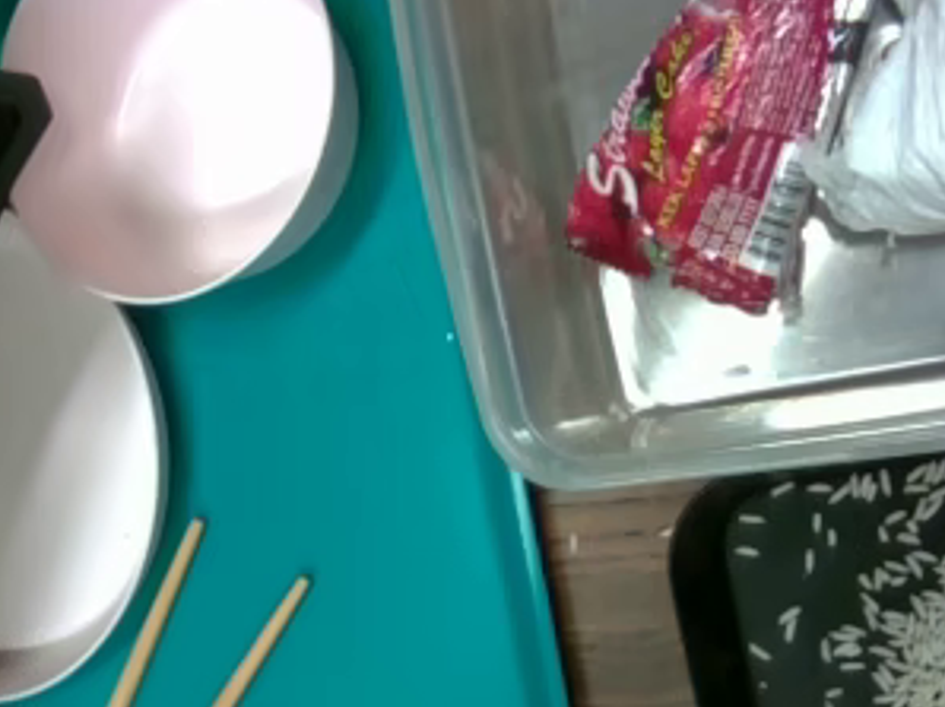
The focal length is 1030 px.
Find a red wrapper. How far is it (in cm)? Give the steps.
Pixel: (696, 194)
Edges: (645, 61), (817, 118)
Span in the image = √((817 - 645)² + (118 - 61)²) = 181 px
Physical span ≈ 4.5 cm
Depth = focal length × physical span / span in the image = 1030 × 4.5 / 181 = 25.6 cm
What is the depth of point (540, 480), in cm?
21.1
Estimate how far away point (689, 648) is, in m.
0.297
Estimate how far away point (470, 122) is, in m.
0.218
